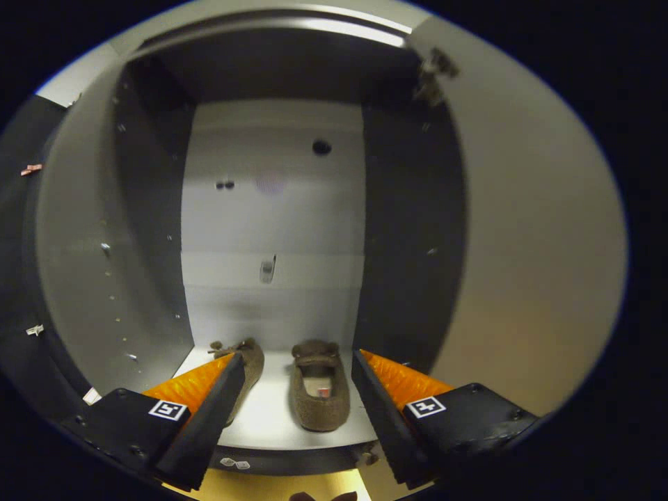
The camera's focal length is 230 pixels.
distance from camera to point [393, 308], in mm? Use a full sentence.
Seen from the camera, point [393, 308] lies at a depth of 299 mm.
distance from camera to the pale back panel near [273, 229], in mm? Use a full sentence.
Seen from the camera, the pale back panel near [273, 229] lies at a depth of 369 mm.
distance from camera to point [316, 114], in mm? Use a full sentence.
Seen from the camera, point [316, 114] lies at a depth of 358 mm.
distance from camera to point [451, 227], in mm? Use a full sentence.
Seen from the camera, point [451, 227] lies at a depth of 201 mm.
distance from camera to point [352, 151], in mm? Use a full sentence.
Seen from the camera, point [352, 151] lies at a depth of 382 mm.
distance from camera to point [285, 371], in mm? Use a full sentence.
Seen from the camera, point [285, 371] lies at a depth of 313 mm.
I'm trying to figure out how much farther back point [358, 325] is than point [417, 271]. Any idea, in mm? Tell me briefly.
Relative to point [417, 271], point [358, 325] is further back by 159 mm.
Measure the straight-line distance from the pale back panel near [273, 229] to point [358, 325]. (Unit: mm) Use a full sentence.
A straight line from the pale back panel near [273, 229] to point [358, 325] would be 257 mm long.
